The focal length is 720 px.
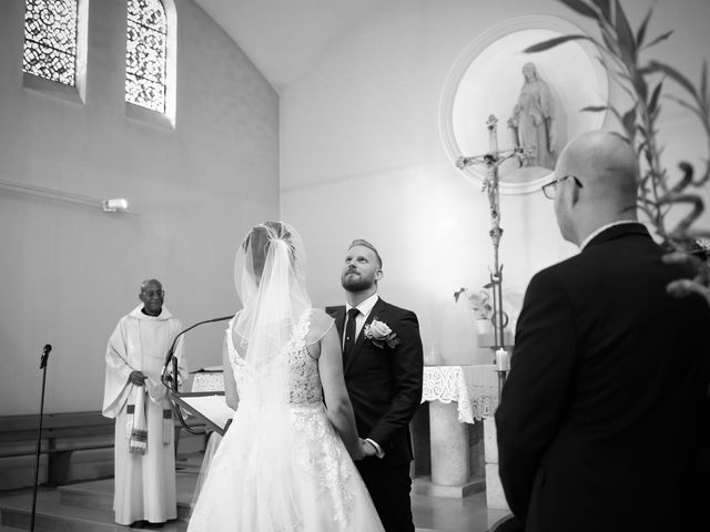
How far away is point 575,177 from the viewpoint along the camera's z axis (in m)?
1.63

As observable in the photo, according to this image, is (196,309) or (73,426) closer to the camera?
(73,426)

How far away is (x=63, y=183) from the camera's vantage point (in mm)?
8414

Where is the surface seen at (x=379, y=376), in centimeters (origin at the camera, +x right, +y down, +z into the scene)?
(11, 49, 316)

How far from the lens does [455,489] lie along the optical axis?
6.11 metres

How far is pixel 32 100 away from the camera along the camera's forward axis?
8.30 meters

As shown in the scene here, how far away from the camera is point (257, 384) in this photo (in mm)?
2674

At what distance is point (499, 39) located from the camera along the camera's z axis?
9.38m

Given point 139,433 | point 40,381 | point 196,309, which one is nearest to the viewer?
point 139,433

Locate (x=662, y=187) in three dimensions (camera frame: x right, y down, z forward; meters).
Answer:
(0.39, -0.10, 0.91)

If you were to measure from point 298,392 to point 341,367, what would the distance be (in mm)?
184

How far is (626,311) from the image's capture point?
57.8 inches

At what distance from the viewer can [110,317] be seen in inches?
340

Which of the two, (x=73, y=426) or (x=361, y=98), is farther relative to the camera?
(x=361, y=98)

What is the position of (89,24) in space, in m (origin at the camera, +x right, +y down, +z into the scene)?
(-3.35, -3.05, 9.07)

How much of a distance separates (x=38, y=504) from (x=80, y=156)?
4.15 meters

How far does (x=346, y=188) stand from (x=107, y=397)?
18.5 feet

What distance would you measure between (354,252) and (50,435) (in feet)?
18.8

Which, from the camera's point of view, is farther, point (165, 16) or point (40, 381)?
point (165, 16)

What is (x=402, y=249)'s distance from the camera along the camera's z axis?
10023mm

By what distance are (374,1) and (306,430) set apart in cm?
907

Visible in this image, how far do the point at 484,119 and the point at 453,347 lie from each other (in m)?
3.07

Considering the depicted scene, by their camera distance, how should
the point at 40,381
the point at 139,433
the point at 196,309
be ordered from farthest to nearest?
the point at 196,309
the point at 40,381
the point at 139,433
